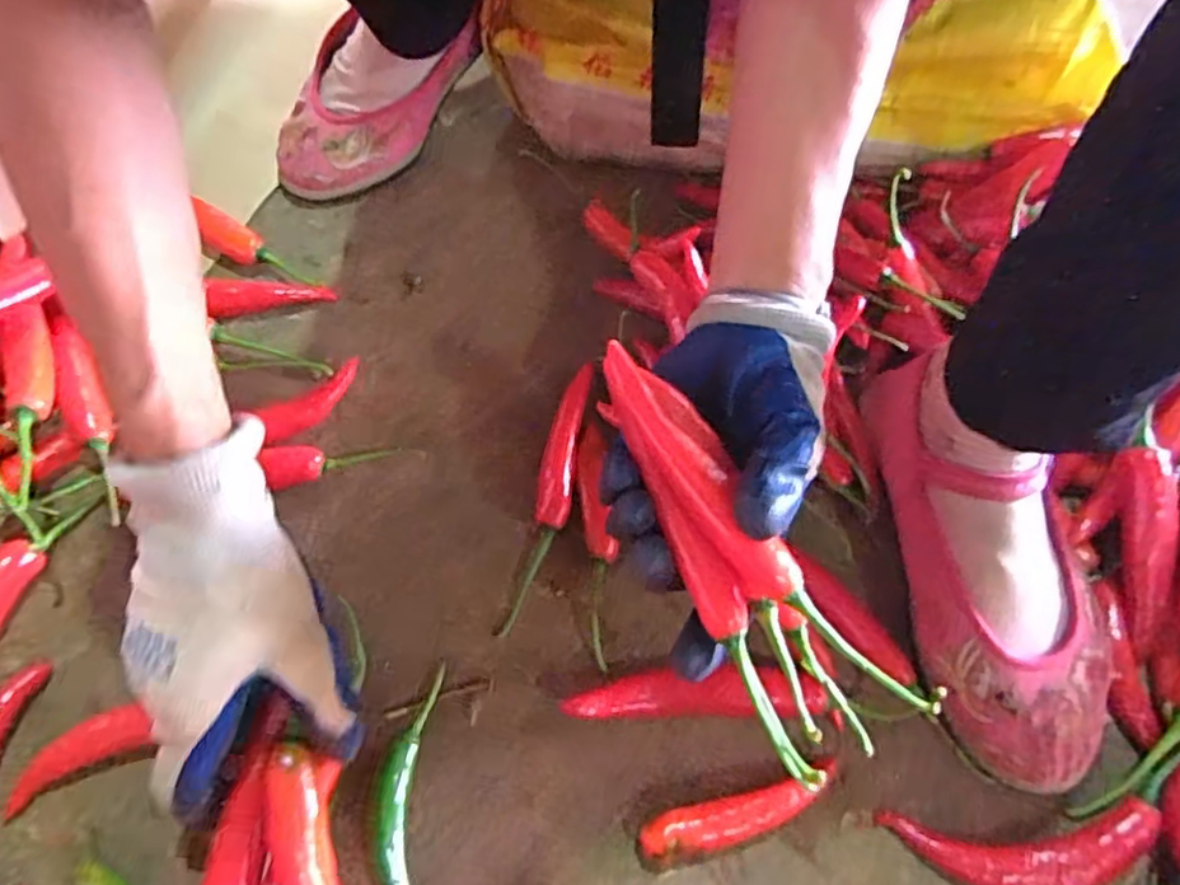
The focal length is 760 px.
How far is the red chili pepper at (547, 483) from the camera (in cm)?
42.7
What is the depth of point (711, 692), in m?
0.360
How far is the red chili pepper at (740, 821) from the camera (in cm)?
34.5
